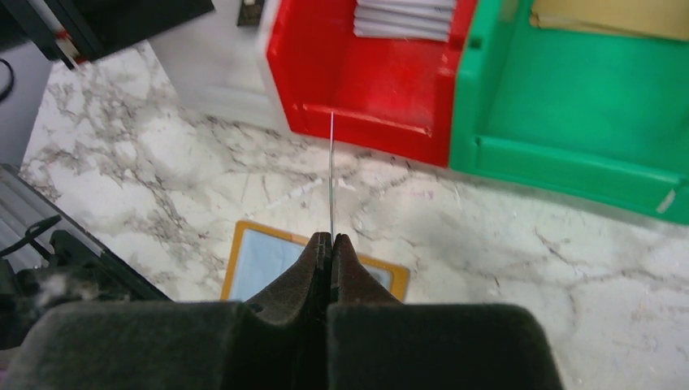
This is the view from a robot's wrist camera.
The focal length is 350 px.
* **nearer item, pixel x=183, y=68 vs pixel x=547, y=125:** Pixel x=547, y=125.
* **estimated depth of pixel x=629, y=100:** 8.1in.
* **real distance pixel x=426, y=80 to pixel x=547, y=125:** 3.4in.
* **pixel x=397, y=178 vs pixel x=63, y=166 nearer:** Pixel x=397, y=178.
